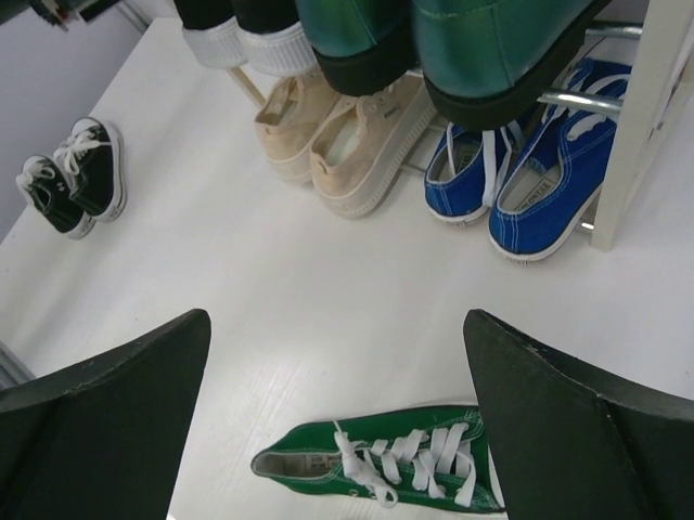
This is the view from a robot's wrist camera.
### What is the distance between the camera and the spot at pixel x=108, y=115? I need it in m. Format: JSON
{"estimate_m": 0.84}

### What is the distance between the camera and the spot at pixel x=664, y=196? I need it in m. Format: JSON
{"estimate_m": 0.39}

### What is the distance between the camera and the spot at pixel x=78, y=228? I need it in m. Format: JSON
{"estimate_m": 0.70}

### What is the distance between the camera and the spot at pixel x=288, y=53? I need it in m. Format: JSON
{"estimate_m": 0.34}

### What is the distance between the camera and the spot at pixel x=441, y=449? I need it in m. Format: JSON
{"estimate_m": 0.33}

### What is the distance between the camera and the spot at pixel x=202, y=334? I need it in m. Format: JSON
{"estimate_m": 0.14}

